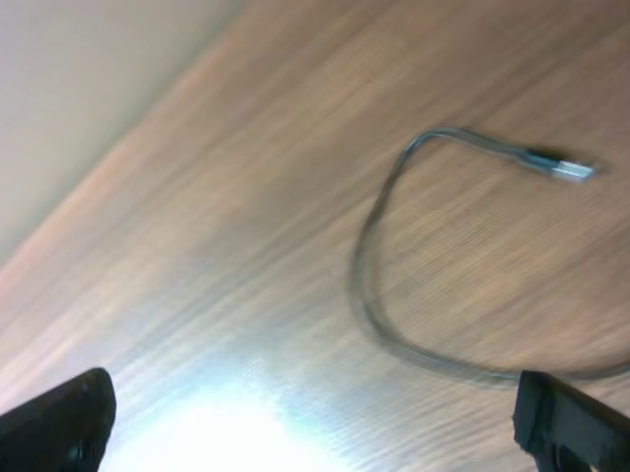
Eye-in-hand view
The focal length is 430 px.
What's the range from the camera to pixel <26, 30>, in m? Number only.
0.340
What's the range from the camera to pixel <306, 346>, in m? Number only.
0.242
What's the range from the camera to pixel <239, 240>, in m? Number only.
0.297
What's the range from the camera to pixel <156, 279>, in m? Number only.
0.336
